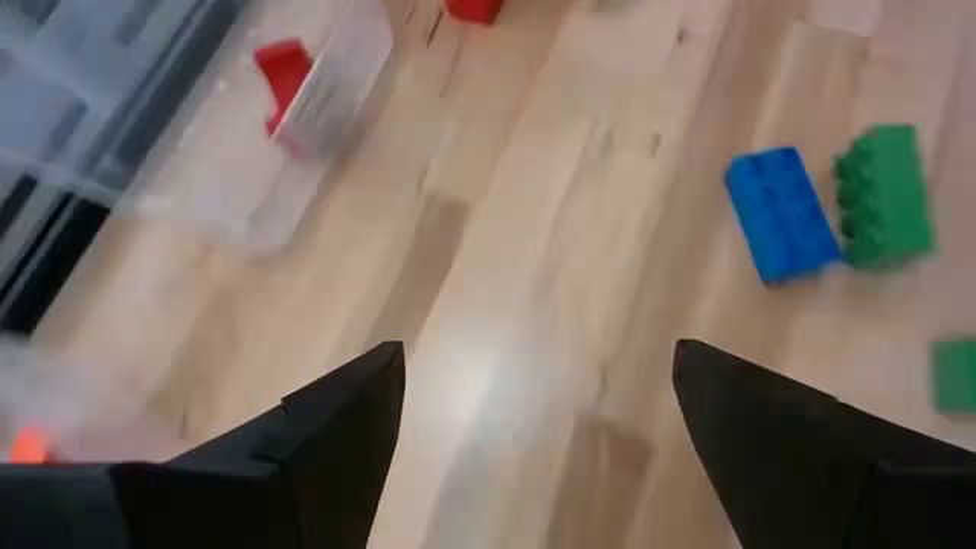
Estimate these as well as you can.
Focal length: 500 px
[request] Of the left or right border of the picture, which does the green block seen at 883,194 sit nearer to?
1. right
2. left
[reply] 1.
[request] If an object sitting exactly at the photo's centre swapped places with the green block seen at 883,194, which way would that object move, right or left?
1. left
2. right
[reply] 2.
